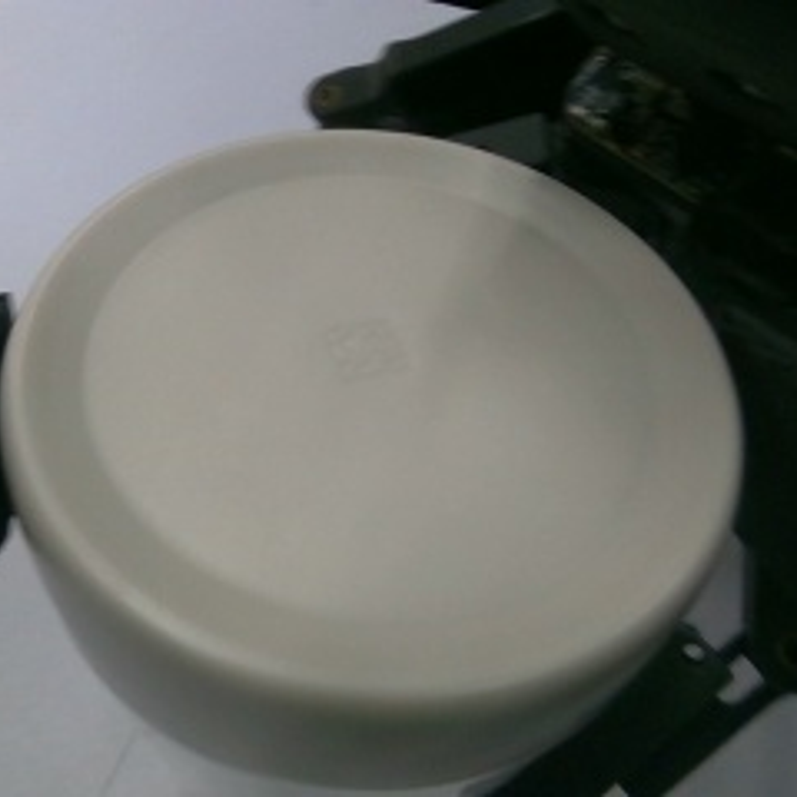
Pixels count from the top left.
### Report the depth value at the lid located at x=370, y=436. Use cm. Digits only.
7.4

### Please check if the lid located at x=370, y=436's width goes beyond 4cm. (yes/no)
Yes.

